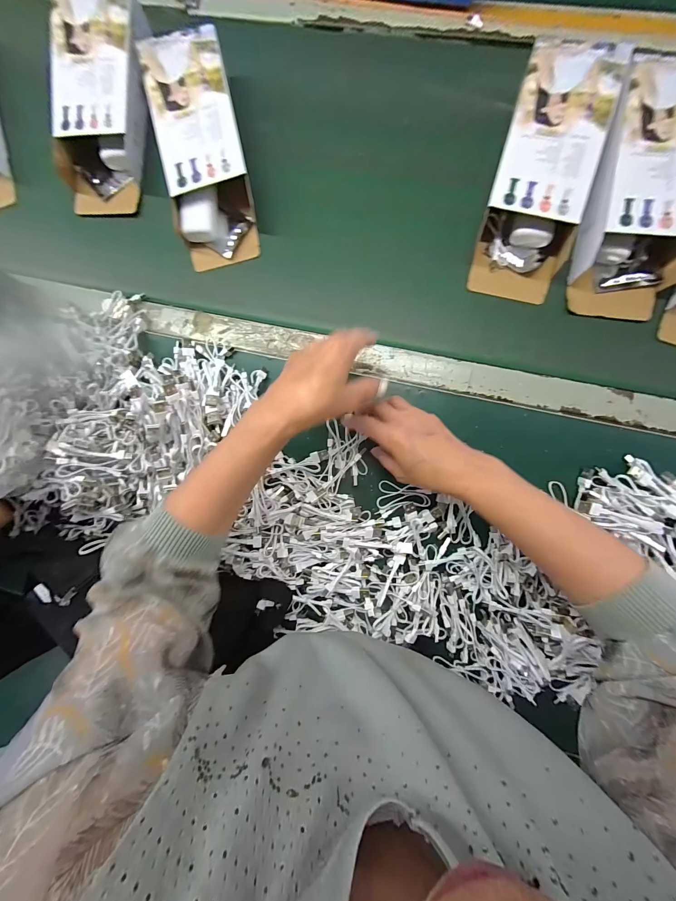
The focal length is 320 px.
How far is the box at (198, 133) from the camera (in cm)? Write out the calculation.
Opposite edges: (174, 31), (226, 266)
Real span ≈ 30.6 cm
Span in pixels = √((226 - 174)² + (266 - 31)²) = 241 px
Distance from the camera = focal length · real span / span in pixels = 320 · 30.6 / 241 = 40.6 cm
